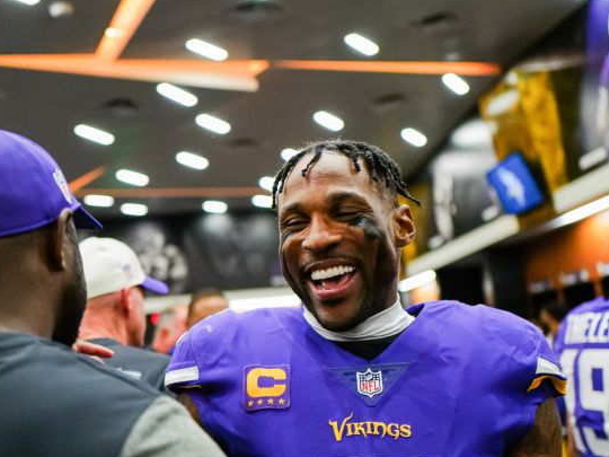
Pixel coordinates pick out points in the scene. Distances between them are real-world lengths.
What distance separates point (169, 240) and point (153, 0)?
11.4 metres

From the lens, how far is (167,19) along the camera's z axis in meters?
8.88

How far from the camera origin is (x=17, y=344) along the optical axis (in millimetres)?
1058

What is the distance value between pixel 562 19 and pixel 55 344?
9212 mm

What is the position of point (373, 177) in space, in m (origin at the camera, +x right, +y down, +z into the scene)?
(0.14, -0.11, 1.93)

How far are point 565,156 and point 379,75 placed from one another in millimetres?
2511

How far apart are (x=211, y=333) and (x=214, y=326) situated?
2 cm

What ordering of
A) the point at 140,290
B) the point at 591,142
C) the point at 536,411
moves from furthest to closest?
the point at 591,142 > the point at 140,290 > the point at 536,411

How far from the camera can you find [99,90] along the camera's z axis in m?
11.1

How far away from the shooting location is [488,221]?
12.4 meters

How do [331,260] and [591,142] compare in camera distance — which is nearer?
[331,260]

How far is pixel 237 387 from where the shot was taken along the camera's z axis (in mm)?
1802

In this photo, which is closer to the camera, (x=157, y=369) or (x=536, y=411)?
(x=536, y=411)

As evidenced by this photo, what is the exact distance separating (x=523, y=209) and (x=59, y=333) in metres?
9.85

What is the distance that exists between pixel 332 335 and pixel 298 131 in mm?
11741

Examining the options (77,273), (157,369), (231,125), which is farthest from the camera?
(231,125)

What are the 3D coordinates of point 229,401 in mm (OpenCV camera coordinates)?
(-149, 340, 1794)

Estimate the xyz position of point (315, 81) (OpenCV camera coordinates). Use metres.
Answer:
(0.12, -1.79, 11.26)

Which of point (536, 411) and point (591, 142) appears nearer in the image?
point (536, 411)

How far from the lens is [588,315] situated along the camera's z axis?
3.74 m

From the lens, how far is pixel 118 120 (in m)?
12.4

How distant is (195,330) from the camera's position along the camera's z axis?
6.27 feet

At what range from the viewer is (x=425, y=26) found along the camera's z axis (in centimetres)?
955
